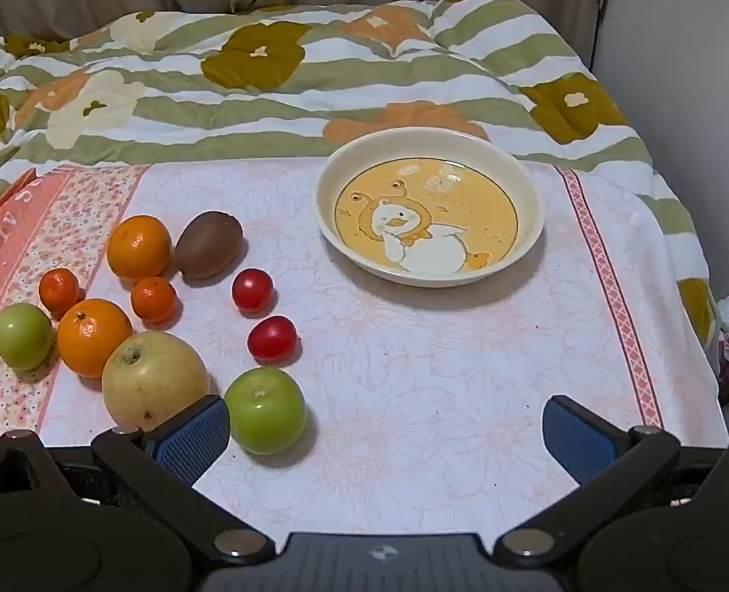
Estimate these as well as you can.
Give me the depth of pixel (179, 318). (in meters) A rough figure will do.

I'd say 0.38 meters.

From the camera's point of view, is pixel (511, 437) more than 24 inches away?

no

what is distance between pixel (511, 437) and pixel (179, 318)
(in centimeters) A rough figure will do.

Around 27 centimeters, point to point.

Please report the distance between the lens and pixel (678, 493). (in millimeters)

It's 77 millimeters away.

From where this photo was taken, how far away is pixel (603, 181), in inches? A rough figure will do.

18 inches.

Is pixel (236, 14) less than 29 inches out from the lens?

no

